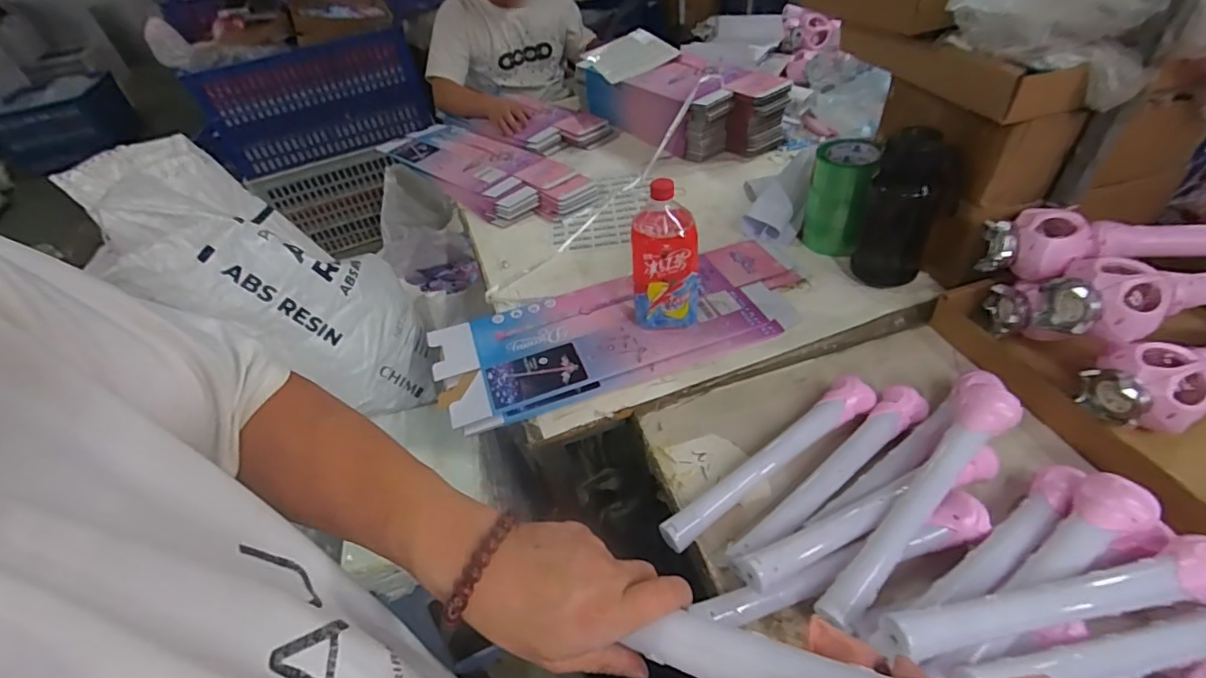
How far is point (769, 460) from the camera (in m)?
0.576
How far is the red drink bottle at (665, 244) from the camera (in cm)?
72.4
